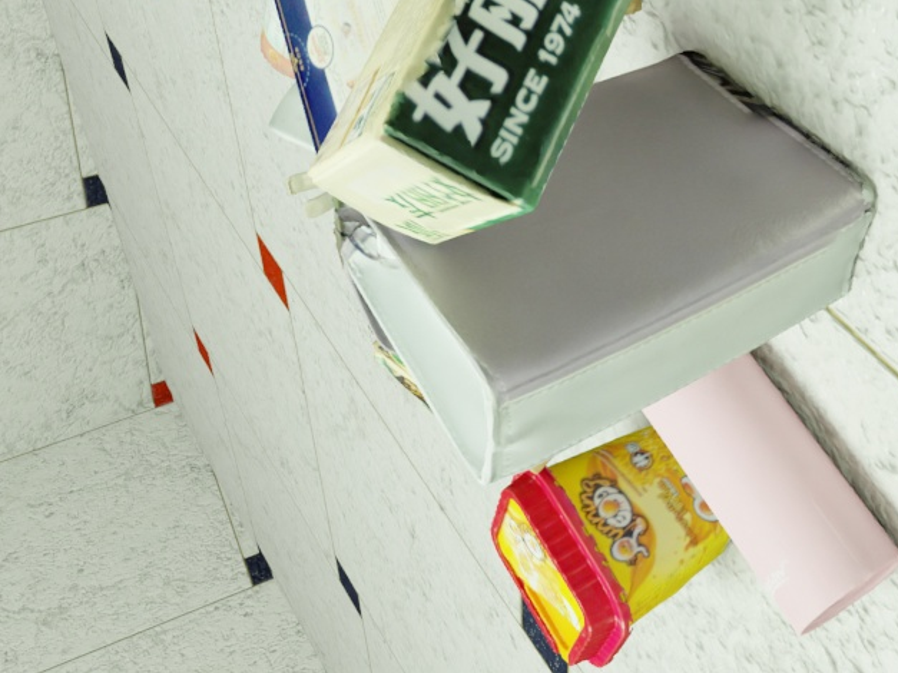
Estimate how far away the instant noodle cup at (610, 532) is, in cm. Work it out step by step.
Edges: (523, 598), (691, 481)
Real size ≈ 12.3 cm
Size in the image = √((691 − 523)² + (598 − 481)²) = 205 px
Focal length ≈ 1310 px
Depth = focal length × real size ÷ size in the image = 1310 × 12.3 ÷ 205 = 78.6 cm
